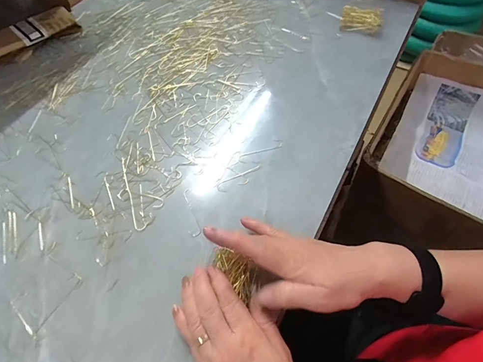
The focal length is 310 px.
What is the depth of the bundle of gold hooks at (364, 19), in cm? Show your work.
Opposite edges: (341, 17), (382, 22)
Actual size ~ 7.5 cm
Apparent size = sqrt((382 - 341)**2 + (22 - 17)**2) = 41 px
Depth = focal length * actual size / apparent size = 310 * 7.5 / 41 = 56.7 cm
